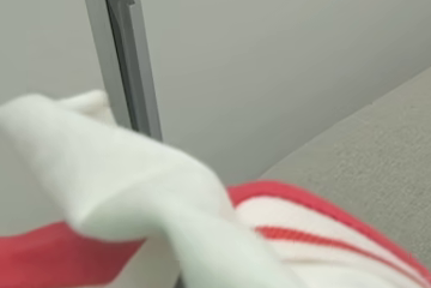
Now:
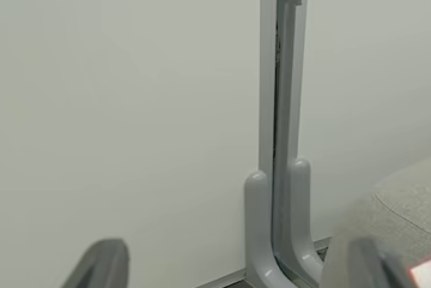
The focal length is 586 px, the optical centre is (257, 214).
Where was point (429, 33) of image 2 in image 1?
[276, 4]
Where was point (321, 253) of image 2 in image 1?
hidden
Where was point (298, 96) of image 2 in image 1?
[152, 99]
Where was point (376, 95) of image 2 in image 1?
[235, 78]
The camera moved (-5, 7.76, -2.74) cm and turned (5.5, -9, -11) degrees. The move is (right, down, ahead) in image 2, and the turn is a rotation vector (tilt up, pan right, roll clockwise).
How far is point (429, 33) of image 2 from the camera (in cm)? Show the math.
In image 1: (276, 4)
Lens distortion: small
With the camera's turn undone = (276, 4) rotated by (-5.5, 9, 11) degrees = (402, 78)
Disparity in y = 78 - 33 = 45 px
Pixels from centre = 78 - 214 = -136 px
Depth = (focal length × move down - pixels from centre × move ahead) / disparity = (586 × 7.76 - (-136) × (-2.74)) / 45 = (4547.36 - 372.64) / 45 = 4174.72 / 45 = 92.8 cm
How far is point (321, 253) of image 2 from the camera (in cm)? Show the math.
In image 1: hidden, so can't triangulate
Estimated depth ≈ 99.1 cm
